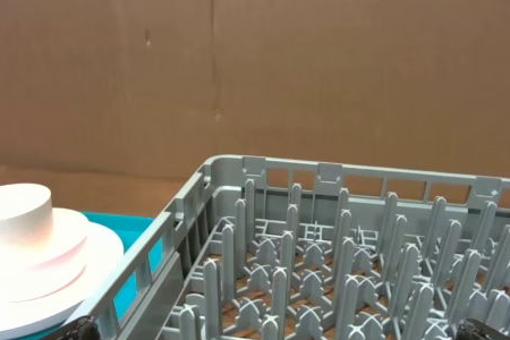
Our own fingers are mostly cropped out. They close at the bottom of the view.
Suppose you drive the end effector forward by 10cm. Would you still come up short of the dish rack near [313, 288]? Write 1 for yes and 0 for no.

1

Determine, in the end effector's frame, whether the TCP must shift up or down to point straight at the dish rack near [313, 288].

Down

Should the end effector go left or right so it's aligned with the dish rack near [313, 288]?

Right

